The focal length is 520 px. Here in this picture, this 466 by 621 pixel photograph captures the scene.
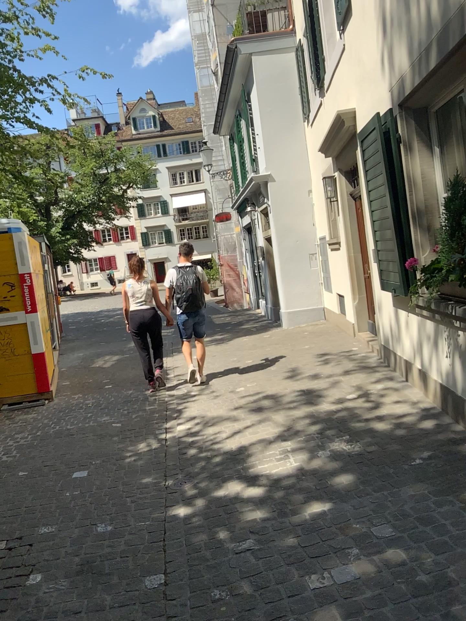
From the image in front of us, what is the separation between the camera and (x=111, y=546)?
2.86m

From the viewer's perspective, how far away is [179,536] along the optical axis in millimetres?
2855

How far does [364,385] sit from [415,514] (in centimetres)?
241

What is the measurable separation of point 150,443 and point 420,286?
2.60 metres

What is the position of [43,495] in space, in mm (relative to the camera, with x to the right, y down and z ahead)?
(-1331, 1304, 3625)

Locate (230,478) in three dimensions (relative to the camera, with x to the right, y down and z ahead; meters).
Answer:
(-0.02, 1.14, 3.49)

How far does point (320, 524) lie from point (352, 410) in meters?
1.79

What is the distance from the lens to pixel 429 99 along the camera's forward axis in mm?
3797

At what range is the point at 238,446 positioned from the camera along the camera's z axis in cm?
404

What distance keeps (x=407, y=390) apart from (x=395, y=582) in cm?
260

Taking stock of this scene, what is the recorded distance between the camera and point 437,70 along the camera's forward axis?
10.8 ft

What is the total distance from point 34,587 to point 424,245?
3.54 meters

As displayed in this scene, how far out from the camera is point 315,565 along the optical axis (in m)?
2.37

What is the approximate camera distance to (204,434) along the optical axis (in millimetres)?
4453

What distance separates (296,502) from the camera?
2.98 m

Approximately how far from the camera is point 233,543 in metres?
2.68

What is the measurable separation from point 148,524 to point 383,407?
7.14 feet

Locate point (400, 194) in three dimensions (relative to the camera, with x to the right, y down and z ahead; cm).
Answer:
(134, -93, 418)
